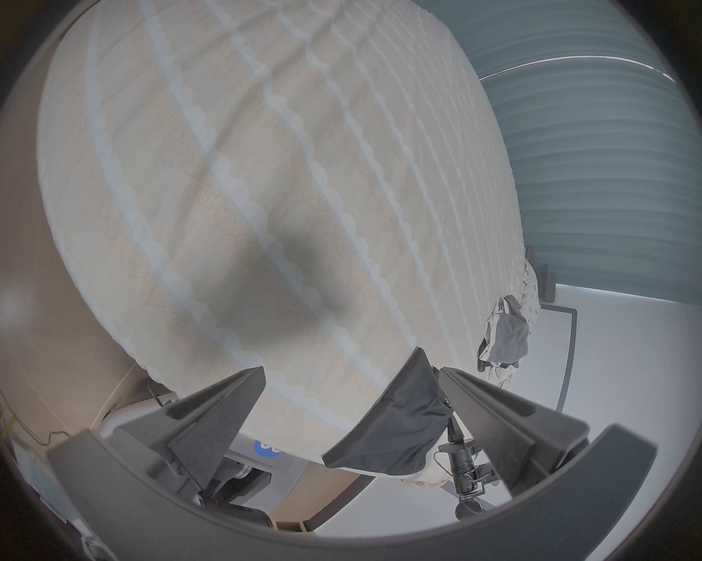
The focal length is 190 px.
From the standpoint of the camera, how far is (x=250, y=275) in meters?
0.138

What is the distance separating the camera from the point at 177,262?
0.346 feet

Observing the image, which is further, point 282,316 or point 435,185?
point 435,185

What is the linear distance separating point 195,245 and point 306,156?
0.120m

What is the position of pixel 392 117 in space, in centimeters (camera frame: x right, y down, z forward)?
(5.9, -22.7, 20.9)

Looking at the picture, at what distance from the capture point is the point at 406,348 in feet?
0.883

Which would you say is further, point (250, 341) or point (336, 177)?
point (336, 177)

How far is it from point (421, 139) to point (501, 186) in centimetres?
60.1

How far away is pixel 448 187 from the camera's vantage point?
0.988 ft

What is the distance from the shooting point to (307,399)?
0.582ft

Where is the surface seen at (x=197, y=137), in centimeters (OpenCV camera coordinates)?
(-11.6, -11.0, 9.8)

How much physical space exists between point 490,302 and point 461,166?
420 mm

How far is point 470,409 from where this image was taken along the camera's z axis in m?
0.061

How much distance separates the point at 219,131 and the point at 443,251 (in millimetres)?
335

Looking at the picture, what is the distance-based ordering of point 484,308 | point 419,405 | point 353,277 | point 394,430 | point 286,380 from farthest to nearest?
1. point 484,308
2. point 419,405
3. point 394,430
4. point 353,277
5. point 286,380

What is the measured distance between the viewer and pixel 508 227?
2.110ft

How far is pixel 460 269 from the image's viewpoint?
35.3 cm

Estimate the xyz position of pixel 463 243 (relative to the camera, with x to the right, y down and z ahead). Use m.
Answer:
(0.233, -0.077, 0.352)

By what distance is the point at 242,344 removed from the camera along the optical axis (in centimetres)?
13.8

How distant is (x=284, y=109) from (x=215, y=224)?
12.3 centimetres

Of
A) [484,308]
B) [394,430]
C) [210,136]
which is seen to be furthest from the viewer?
[484,308]

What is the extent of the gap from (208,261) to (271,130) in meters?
0.121

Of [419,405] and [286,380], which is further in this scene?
[419,405]
